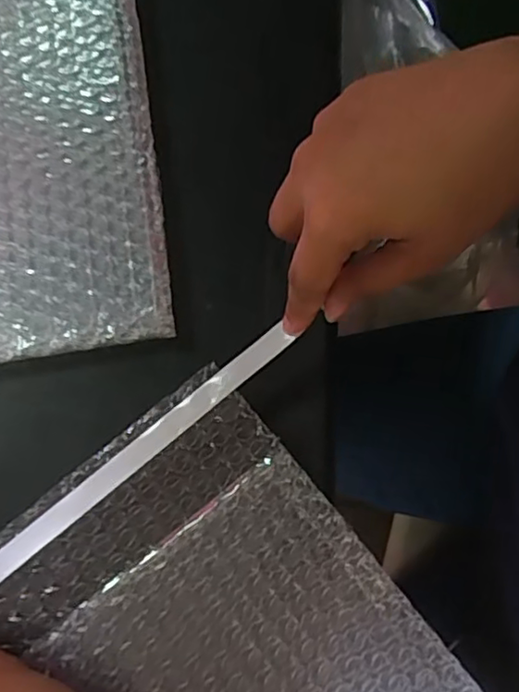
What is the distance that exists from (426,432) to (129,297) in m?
0.317

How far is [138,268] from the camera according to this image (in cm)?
34.0

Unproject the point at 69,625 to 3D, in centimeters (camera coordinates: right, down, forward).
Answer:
(-8.7, 13.4, 29.4)

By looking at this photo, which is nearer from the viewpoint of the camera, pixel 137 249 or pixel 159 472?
pixel 159 472

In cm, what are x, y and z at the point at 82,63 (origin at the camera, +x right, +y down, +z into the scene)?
(-10.0, -16.4, 38.0)

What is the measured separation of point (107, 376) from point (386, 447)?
11.97 inches

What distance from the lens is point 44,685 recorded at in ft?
0.867

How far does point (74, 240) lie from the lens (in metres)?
0.348

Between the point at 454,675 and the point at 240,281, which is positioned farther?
the point at 240,281

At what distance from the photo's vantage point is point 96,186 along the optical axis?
0.356 meters

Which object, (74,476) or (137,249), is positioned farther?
(137,249)

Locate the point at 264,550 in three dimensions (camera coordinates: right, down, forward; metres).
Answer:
(0.004, 0.099, 0.290)

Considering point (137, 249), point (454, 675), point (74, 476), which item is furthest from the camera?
point (137, 249)

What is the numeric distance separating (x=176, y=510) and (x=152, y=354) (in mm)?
83

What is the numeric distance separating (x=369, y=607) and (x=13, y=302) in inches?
9.39

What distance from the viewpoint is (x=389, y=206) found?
21.1cm

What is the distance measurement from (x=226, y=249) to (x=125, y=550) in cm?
18.7

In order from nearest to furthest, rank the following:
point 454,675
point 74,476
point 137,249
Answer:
point 454,675 → point 74,476 → point 137,249

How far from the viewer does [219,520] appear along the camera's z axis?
29.5 centimetres

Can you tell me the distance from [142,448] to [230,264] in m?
0.131

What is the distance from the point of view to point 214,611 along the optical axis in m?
0.287

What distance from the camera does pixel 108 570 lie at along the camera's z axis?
0.298m

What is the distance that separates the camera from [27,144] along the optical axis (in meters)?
0.371
